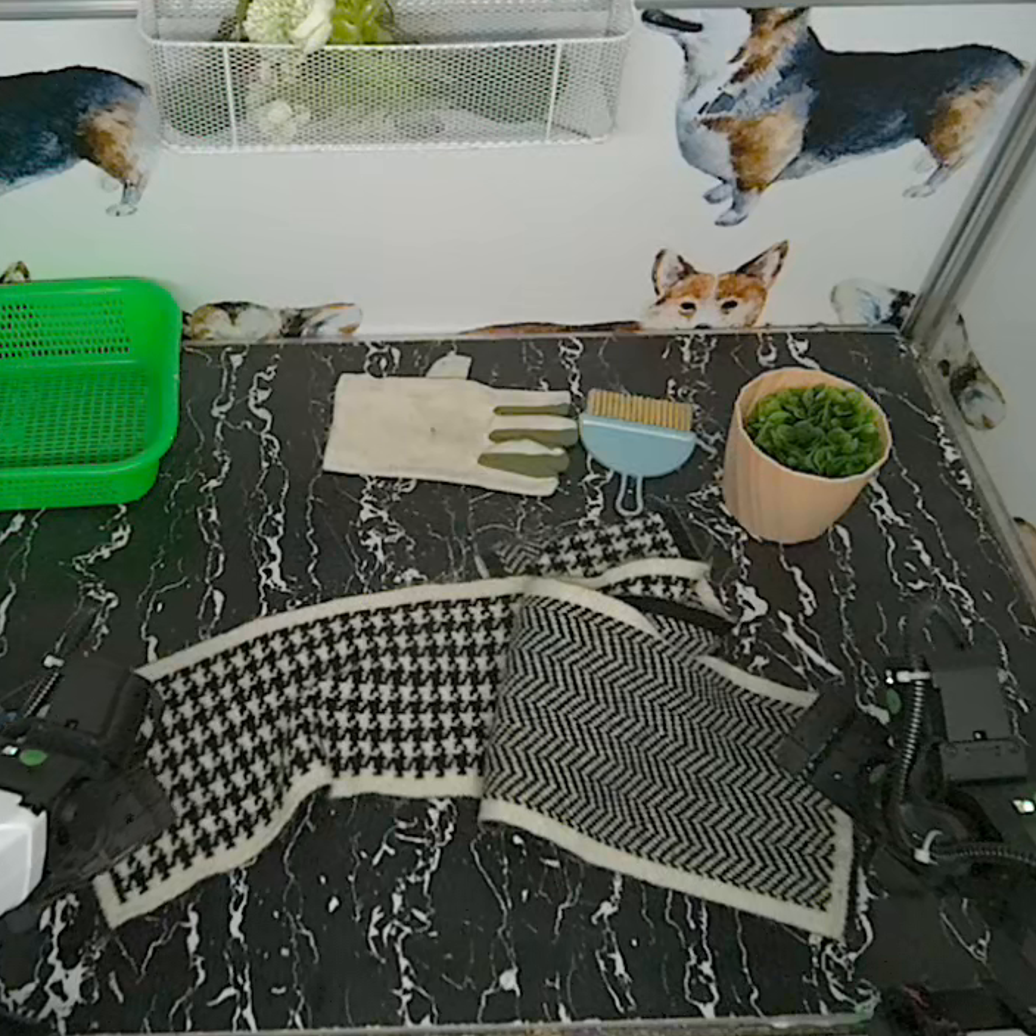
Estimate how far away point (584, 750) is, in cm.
89.2
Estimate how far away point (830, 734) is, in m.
0.784
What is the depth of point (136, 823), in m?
0.802
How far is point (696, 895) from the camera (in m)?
0.851
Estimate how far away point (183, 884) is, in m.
0.860
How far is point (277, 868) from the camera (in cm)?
87.2
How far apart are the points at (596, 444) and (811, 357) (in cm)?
29.1
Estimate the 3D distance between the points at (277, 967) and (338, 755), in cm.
17.0
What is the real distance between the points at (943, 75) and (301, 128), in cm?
62.1
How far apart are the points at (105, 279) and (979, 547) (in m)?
0.924
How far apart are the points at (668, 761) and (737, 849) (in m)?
0.083
